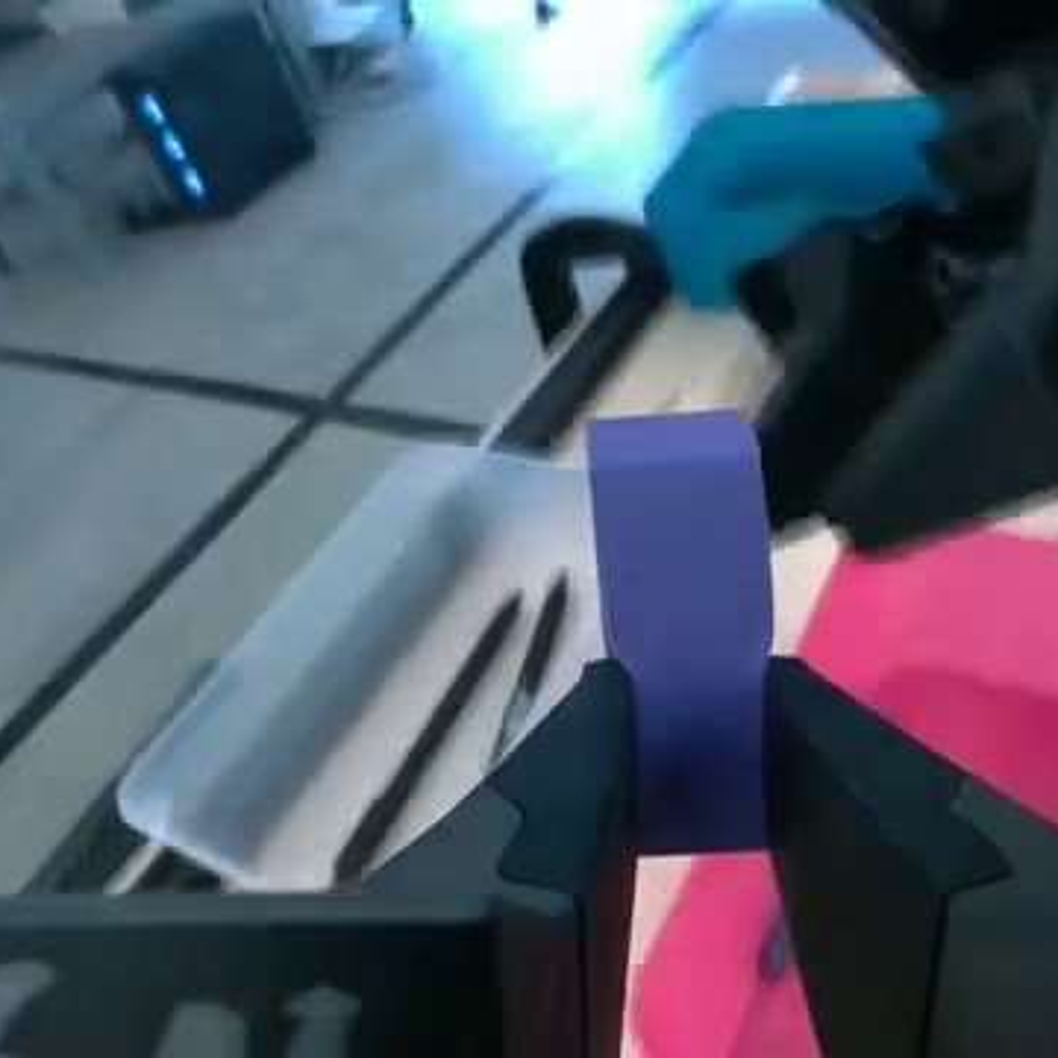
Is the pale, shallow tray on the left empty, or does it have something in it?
The tray isn't empty; it has two dark, slender pen-like items in it.
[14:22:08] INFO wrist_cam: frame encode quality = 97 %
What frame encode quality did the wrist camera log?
The log gives a frame encode quality of 97 %.
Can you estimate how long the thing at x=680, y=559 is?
50 millimeters
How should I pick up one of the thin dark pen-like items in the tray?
Grip it gently around the middle of its shaft and lift it straight up, keeping clear of its tip in case it is sharp.
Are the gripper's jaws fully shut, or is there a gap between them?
Partly open, with a gap
